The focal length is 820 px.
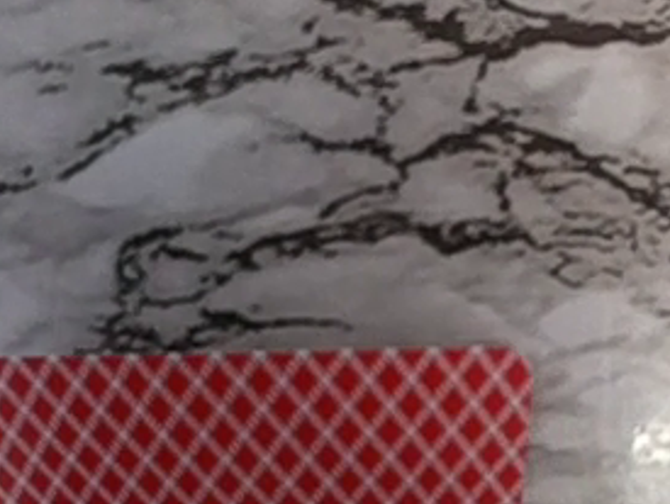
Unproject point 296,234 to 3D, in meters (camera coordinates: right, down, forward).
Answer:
(-0.003, -0.001, 0.071)

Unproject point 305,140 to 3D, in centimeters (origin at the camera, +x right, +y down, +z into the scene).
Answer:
(-0.2, -0.9, 6.8)

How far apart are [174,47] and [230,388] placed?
3.1 cm

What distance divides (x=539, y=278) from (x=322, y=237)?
0.065 ft

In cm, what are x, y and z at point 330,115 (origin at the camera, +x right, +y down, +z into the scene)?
(0.0, -1.1, 6.8)

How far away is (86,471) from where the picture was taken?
0.253 ft

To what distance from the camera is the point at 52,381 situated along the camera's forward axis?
75mm

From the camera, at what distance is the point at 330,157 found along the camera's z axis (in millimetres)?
69

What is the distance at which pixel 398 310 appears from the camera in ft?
0.240

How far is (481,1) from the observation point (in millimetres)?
65

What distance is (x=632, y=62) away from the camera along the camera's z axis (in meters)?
0.067

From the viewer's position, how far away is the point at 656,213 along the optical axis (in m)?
0.070

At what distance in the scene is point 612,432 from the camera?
0.077 metres

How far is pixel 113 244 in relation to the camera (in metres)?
0.071

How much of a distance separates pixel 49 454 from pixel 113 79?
0.037 metres

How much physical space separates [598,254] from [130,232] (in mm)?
42
